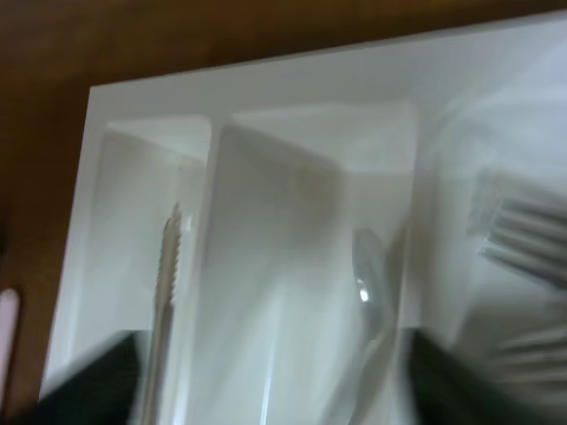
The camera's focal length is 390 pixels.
> Of the surface at (6, 95) and the surface at (525, 92), which has the smaller depth?
surface at (525, 92)
> What's the depth to the surface at (229, 237) (meters)?
0.167
> What depth does the camera see the surface at (271, 350) at (meters)?
0.184
> Camera distance of the surface at (396, 33) (meters)?
0.173
